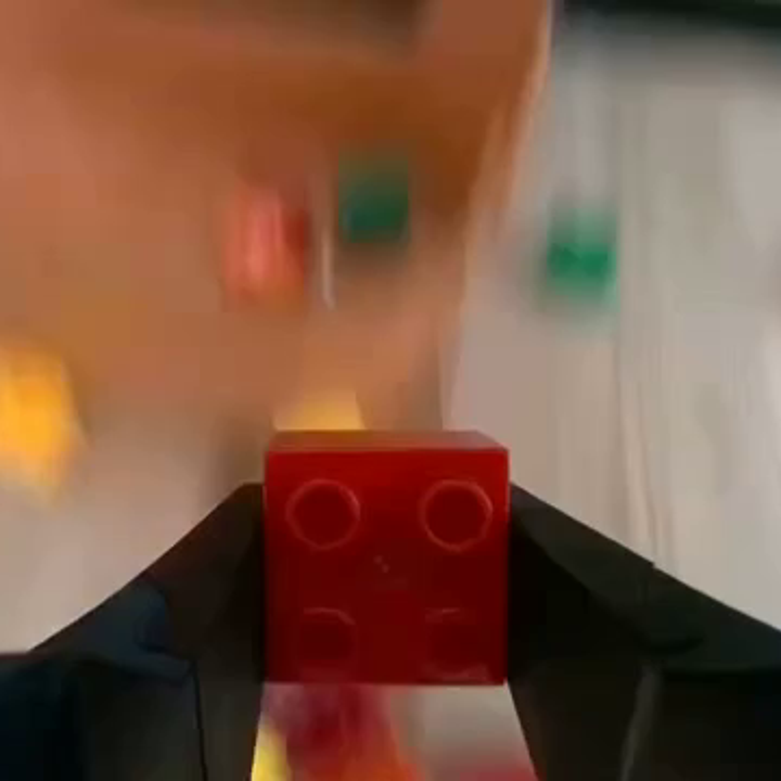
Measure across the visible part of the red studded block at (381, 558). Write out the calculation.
Actual size ≈ 3.0 cm
Edge pixels: (265, 558), (506, 558)
Size in the image = 506 − 265 = 241 px
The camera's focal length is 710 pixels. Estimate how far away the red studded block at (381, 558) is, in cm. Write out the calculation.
Depth = focal length × actual size ÷ size in the image = 710 × 3.0 ÷ 241 = 8.8 cm
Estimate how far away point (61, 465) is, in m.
0.27
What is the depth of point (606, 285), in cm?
31.7
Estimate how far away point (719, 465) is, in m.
0.27
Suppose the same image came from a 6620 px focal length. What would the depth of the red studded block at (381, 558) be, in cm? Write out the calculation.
Depth = focal length × actual size ÷ size in the image = 6620 × 3.0 ÷ 241 = 82.4 cm
